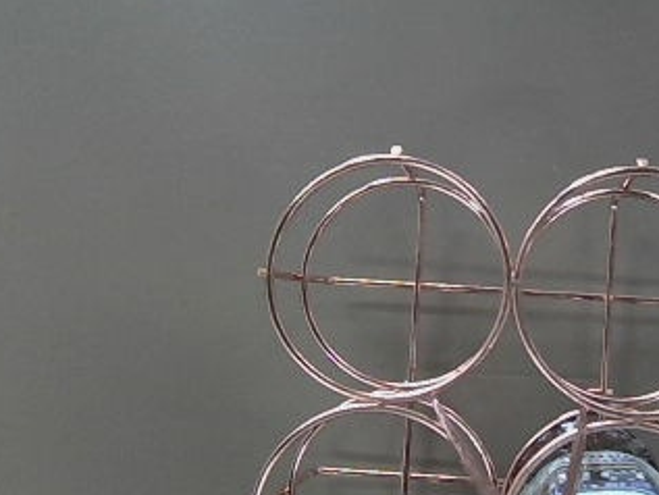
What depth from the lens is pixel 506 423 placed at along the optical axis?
0.45 metres

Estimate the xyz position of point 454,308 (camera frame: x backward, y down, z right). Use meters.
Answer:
(-0.457, 0.029, 0.059)

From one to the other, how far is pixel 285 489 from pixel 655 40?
0.28m

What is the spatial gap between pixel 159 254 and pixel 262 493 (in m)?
0.13

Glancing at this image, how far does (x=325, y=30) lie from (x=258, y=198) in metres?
0.09

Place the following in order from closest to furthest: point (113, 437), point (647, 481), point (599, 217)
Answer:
point (647, 481) → point (599, 217) → point (113, 437)

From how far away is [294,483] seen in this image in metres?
0.46

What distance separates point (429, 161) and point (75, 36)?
0.632 ft

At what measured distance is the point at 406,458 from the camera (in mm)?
450

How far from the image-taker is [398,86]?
47.6cm

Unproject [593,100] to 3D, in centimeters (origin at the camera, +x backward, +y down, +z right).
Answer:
(-45.7, -7.1, 12.7)

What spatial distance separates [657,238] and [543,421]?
0.334 ft

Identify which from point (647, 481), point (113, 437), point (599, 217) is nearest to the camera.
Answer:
point (647, 481)

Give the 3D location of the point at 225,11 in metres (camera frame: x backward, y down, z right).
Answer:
(-0.498, -0.119, -0.052)

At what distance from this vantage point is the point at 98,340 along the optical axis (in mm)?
489

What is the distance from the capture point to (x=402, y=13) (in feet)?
1.58

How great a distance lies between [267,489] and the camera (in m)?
0.46

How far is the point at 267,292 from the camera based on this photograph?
1.557 feet

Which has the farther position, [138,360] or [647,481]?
[138,360]

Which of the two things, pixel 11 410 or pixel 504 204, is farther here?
pixel 11 410

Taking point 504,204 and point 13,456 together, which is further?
point 13,456

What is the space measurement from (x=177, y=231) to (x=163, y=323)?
45 millimetres

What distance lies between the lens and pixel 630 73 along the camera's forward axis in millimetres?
455
